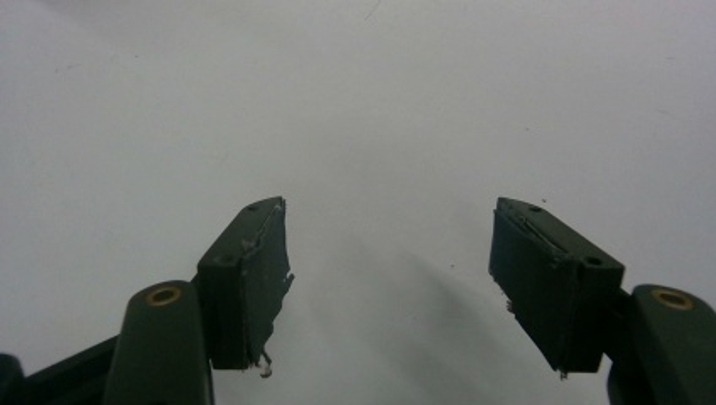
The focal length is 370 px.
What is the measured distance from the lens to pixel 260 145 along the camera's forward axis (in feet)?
0.504

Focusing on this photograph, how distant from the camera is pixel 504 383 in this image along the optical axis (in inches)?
4.21

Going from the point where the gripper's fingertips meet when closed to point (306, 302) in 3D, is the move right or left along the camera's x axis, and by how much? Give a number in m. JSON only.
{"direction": "left", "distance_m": 0.025}

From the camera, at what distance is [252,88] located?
0.570 ft

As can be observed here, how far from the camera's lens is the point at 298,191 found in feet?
0.465

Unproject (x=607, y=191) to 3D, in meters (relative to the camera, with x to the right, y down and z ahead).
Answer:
(0.103, -0.004, 0.151)

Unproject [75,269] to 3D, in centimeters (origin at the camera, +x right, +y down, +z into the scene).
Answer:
(-9.2, 2.2, 11.9)

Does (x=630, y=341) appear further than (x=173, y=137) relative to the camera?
No

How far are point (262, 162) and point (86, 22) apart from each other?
0.466ft

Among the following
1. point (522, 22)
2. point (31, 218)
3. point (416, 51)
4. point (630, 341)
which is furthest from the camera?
point (522, 22)

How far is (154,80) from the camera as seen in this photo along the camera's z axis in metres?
0.173

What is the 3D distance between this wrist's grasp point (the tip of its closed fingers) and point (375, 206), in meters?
0.028

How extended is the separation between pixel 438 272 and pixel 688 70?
0.201 m

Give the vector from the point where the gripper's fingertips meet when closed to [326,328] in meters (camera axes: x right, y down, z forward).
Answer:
(-0.018, 0.032, 0.001)

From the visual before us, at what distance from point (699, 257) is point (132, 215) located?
209mm

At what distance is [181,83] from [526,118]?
0.164m

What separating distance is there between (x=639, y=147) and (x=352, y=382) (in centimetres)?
16.3

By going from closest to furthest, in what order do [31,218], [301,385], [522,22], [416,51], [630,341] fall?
1. [630,341]
2. [301,385]
3. [31,218]
4. [416,51]
5. [522,22]

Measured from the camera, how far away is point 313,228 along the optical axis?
0.133 m

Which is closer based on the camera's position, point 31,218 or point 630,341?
point 630,341

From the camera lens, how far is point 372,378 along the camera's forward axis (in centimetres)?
10.6

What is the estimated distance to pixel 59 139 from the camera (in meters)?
0.150

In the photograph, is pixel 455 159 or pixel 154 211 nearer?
pixel 154 211

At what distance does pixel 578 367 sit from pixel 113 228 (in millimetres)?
143

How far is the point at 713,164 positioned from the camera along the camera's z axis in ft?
0.535

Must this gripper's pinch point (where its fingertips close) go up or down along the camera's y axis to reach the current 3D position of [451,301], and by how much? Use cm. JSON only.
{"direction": "down", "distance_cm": 2.6}

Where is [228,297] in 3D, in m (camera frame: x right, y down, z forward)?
(-0.023, 0.017, 0.064)
